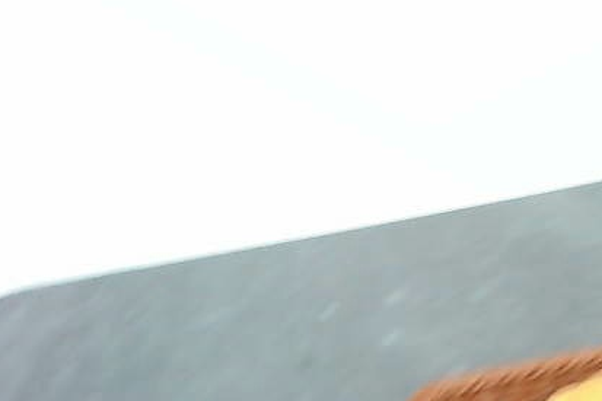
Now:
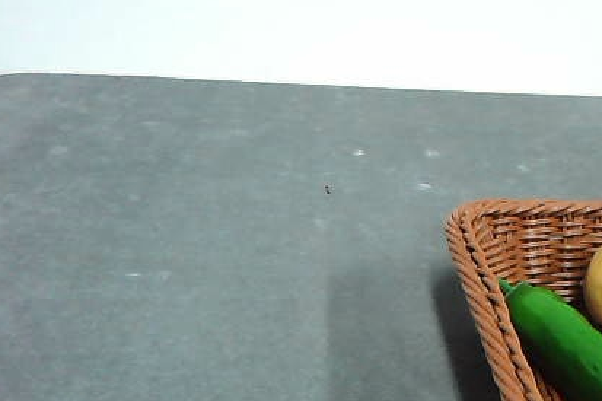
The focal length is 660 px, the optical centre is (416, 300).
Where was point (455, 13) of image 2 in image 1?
[394, 154]
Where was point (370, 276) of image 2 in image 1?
out of view
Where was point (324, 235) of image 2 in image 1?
out of view
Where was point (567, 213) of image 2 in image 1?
[506, 380]
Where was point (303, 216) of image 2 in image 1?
[286, 400]
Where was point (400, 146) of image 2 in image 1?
[364, 296]
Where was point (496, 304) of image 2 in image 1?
out of view
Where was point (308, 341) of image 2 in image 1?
out of view
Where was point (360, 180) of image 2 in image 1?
[332, 345]
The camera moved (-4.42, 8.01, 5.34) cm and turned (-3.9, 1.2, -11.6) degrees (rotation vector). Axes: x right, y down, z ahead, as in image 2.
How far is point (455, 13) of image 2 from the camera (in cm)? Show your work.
Match in image 1: (394, 154)
Lens distortion: small
With the camera's turn undone = (394, 154) rotated by (3.9, -1.2, 11.6) degrees = (415, 103)
Parallax in y = 103 − 13 = 90 px
Pixels from centre = 103 − 300 = -197 px
Depth = (focal length × move down − pixels from centre × move ahead) ÷ parallax = (660 × 8.01 − (-197) × 5.34) ÷ 90 = (5286.6 − (-1051.98)) ÷ 90 = 6338.58 ÷ 90 = 70.4 cm
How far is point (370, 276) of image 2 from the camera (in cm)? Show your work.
Match in image 1: out of view, so can't triangulate
Depth by eye ≈ 40.7 cm
